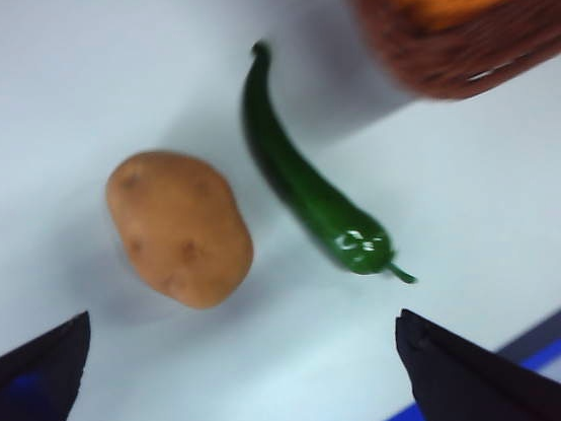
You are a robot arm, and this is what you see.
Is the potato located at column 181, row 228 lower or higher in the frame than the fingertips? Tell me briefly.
In the frame, the potato located at column 181, row 228 appears higher than the fingertips.
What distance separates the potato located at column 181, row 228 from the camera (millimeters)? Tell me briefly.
Looks like 218 mm.
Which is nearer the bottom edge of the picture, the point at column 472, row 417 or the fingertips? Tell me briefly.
The point at column 472, row 417 is nearer the bottom of the picture than the fingertips.
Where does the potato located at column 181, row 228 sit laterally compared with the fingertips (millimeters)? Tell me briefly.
About 30 mm to the left, I think.
